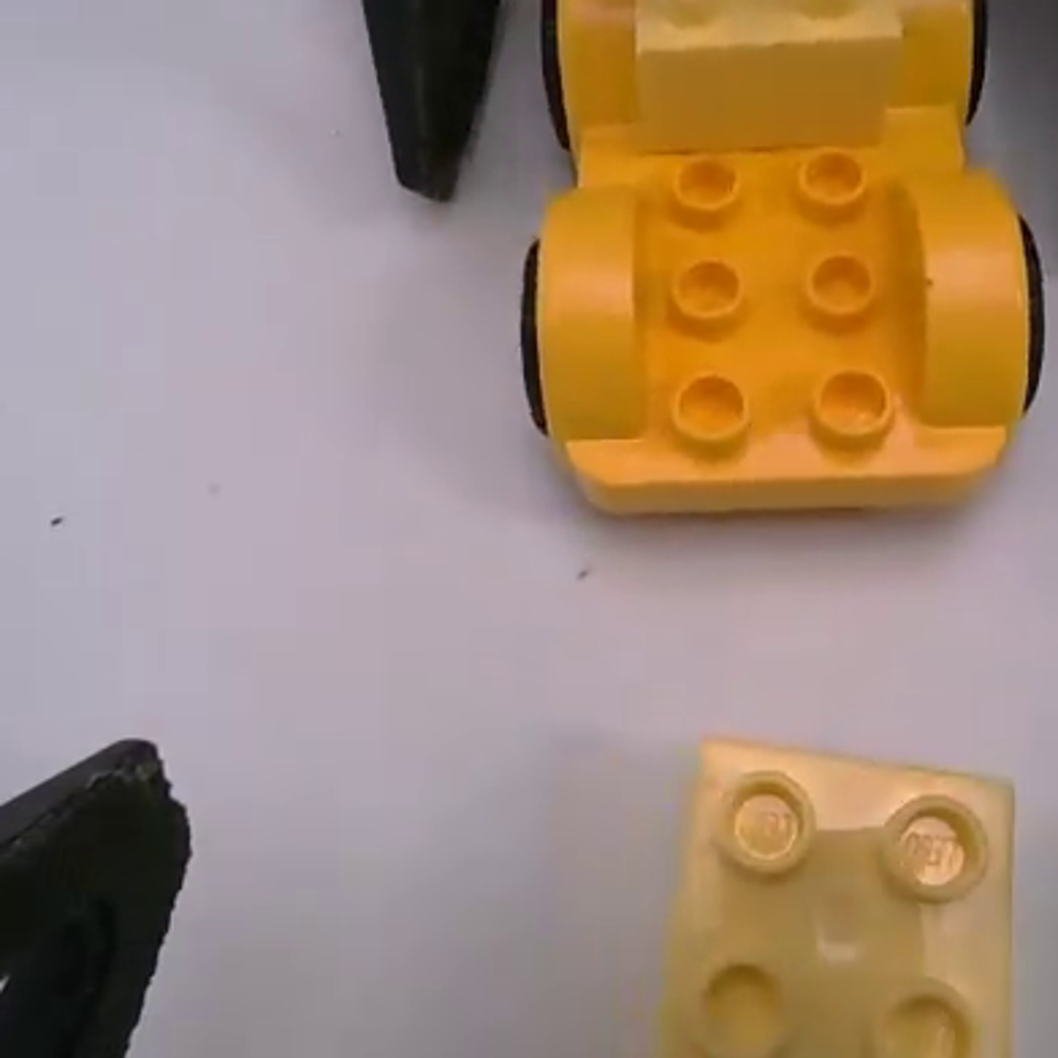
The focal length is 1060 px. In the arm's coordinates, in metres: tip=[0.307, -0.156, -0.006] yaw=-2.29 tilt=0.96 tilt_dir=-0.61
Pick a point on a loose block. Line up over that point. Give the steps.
Loose block: at (847, 931)
Spot straight below the gripper: (691, 825)
Offset right in the image ~ 0.015 m
Offset up in the image ~ -0.009 m
Image right, in the arm's axes = (cos(yaw), sin(yaw)) = (cos(-2.29), sin(-2.29)) = (-0.659, -0.752)
Image up, in the arm's axes = (-sin(yaw), cos(yaw)) = (0.752, -0.659)
Move = offset right * image right + offset up * image up = 0.015 * (-0.659, -0.752) + (-0.009) * (0.752, -0.659) = (-0.017, -0.005) m
New position = tip + move = (0.307, -0.156) + (-0.017, -0.005) = (0.290, -0.161) m
Length of the move = sqrt((-0.017)**2 + (-0.005)**2) = 0.018 m
Lined up before the move (within 0.02 m)? 0.018 < 0.02, so yes
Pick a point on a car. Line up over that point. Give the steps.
Car: at (777, 343)
Spot straight below the gripper: (691, 825)
Offset right in the image ~ 0.011 m
Offset up in the image ~ 0.055 m
Image right, in the arm's axes = (cos(yaw), sin(yaw)) = (cos(-2.29), sin(-2.29)) = (-0.659, -0.752)
Image up, in the arm's axes = (-sin(yaw), cos(yaw)) = (0.752, -0.659)
Move = offset right * image right + offset up * image up = 0.011 * (-0.659, -0.752) + 0.055 * (0.752, -0.659) = (0.034, -0.045) m
New position = tip + move = (0.307, -0.156) + (0.034, -0.045) = (0.341, -0.201) m
Length of the move = sqrt(0.034**2 + (-0.045)**2) = 0.056 m
Lined up before the move (within 0.02 m)? 0.056 >= 0.02, so no
